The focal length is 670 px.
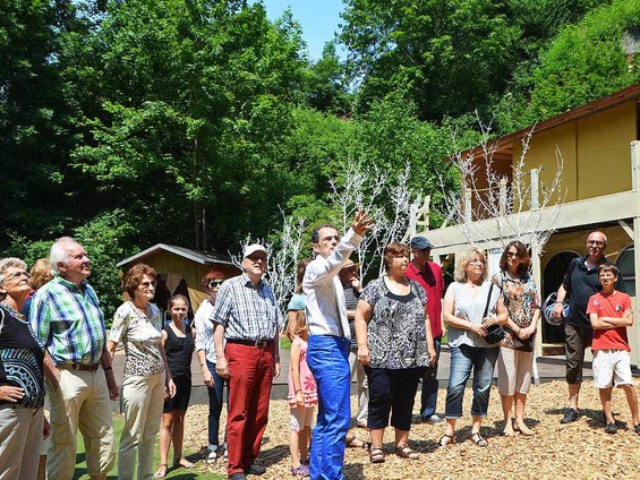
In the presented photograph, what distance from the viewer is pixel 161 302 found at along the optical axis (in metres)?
23.5

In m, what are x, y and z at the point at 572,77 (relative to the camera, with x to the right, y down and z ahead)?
(11.77, -7.58, 30.78)

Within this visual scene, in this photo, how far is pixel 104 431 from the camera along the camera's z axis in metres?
5.04

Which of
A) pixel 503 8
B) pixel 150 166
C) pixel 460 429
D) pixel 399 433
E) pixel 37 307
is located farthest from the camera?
pixel 503 8

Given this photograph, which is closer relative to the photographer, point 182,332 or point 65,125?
point 182,332

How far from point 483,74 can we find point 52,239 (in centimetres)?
2468

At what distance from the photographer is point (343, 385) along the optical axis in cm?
510

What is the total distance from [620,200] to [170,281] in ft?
49.3

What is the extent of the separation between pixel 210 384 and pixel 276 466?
41.8 inches

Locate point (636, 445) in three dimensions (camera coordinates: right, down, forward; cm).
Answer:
(296, 192, 616)

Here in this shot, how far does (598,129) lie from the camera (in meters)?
16.7

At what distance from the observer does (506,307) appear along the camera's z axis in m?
6.84

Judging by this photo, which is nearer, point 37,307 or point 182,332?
point 37,307

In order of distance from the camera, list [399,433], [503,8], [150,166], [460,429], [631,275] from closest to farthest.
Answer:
1. [399,433]
2. [460,429]
3. [631,275]
4. [150,166]
5. [503,8]

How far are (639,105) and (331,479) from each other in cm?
1407

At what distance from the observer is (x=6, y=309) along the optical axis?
444 cm

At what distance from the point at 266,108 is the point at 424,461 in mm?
21621

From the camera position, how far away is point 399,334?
5802 millimetres

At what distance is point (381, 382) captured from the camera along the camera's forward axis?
5790mm

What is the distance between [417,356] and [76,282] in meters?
2.86

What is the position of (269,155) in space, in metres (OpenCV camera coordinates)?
(-2.08, -3.44, 27.23)

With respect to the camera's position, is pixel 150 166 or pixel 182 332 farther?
pixel 150 166

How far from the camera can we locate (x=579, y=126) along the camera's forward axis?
683 inches
